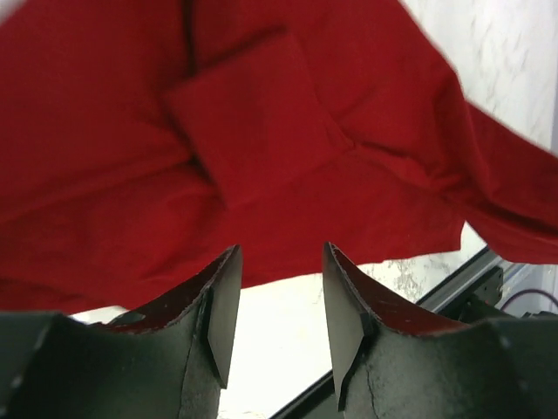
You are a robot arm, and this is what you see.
(1) How much distance separates the camera from the surface at (520, 144)? (Unit: inches) Tell me briefly.
Solution: Somewhere near 12.7 inches.
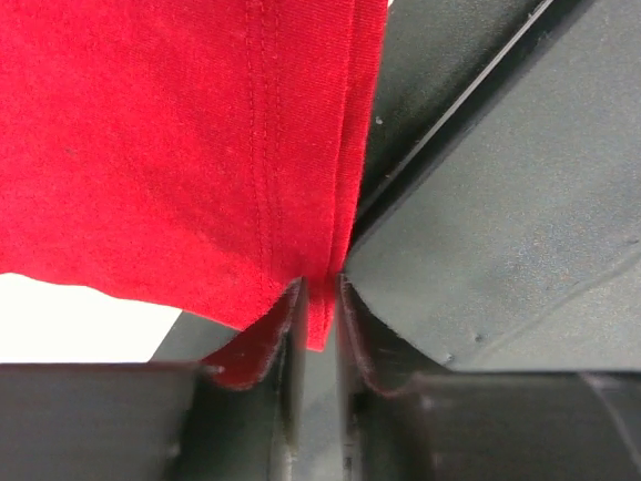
(2) How much distance separates the camera from the surface at (624, 155)? (Unit: inches) Tell me briefly.
Solution: Somewhere near 4.4 inches.
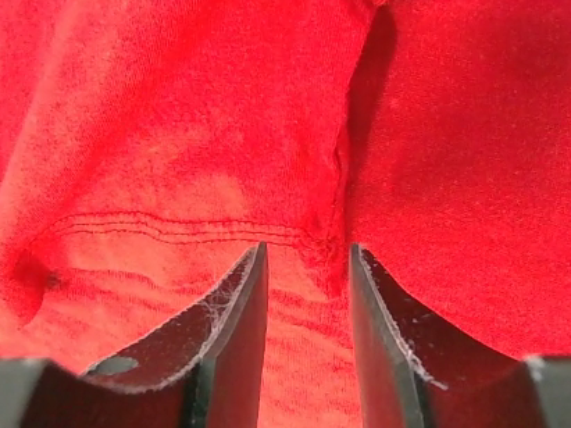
(3) How much distance separates the camera from the surface at (199, 375)? (Unit: inches) Tell me briefly.
Solution: Somewhere near 2.8 inches.
